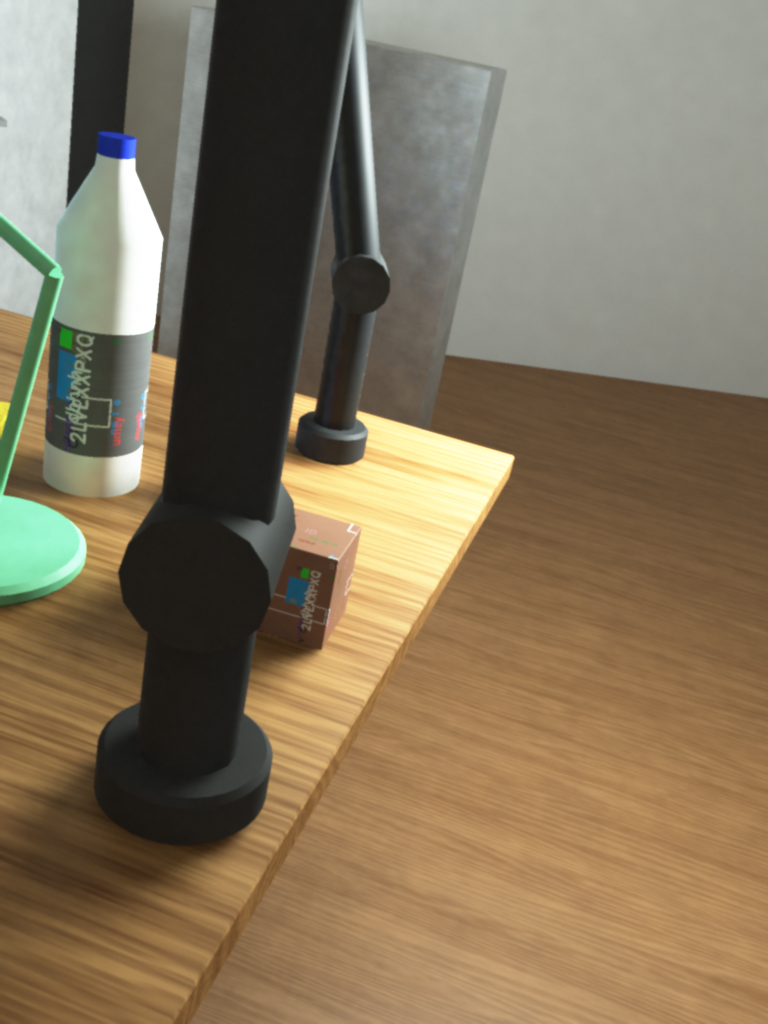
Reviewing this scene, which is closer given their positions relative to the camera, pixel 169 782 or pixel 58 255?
pixel 169 782

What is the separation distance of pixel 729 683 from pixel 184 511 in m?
1.764

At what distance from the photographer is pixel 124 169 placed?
35.06 inches

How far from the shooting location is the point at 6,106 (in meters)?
2.261

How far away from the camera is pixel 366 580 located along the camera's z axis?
94.0 centimetres

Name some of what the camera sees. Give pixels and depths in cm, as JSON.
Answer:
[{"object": "bottle", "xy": [102, 329], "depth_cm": 91.7}]

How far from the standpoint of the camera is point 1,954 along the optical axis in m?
0.532

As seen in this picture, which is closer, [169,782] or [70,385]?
[169,782]

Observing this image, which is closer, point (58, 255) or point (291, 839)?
point (291, 839)

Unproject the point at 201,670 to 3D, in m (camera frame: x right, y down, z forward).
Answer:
(-0.099, 0.086, 0.589)

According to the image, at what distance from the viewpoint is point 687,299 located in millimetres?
3780

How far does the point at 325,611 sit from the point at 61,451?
0.317 metres

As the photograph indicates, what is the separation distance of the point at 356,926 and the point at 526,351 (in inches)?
105.86

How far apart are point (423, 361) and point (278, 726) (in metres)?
1.884

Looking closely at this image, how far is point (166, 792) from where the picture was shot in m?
0.605

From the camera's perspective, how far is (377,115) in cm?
237.0

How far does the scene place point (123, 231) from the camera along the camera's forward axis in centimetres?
89.0

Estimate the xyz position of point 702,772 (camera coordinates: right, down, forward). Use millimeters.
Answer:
(534, 437, 1815)
